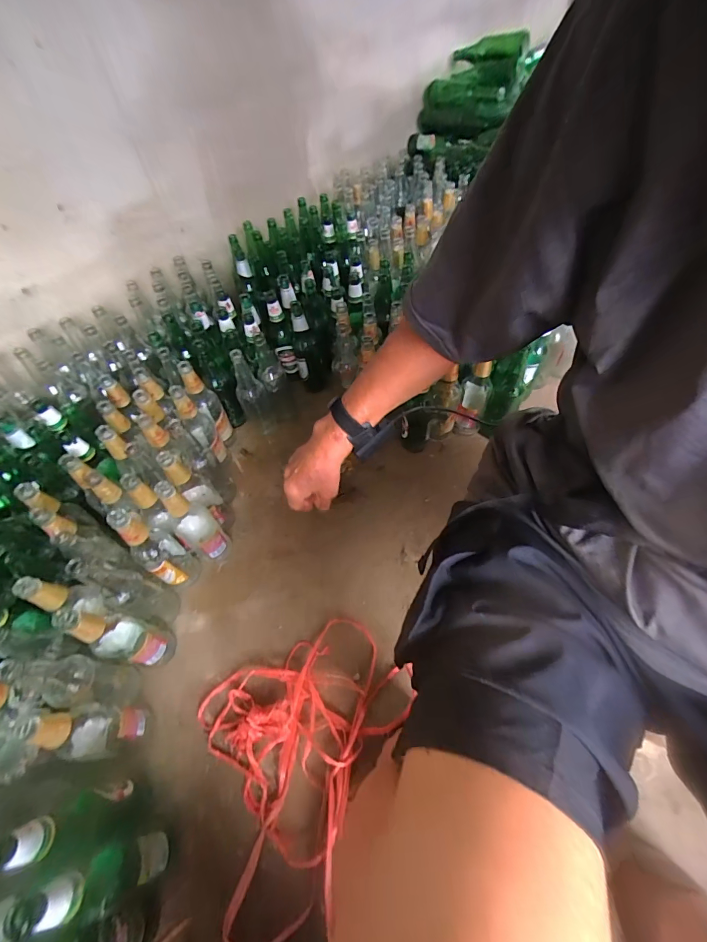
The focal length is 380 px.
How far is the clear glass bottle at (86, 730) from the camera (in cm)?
55.8
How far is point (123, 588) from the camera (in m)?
0.628
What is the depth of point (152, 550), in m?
0.668
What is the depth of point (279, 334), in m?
0.995
